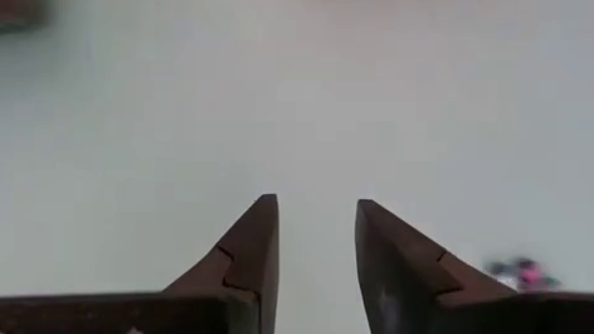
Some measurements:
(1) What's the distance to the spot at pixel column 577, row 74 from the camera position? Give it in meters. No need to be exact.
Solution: 0.23
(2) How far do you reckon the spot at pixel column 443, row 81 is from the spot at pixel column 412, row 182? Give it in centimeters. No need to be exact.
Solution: 6
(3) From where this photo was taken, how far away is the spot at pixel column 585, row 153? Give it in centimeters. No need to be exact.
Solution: 23
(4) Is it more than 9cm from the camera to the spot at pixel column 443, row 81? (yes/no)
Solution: yes
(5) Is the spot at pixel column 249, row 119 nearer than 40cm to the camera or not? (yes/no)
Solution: yes
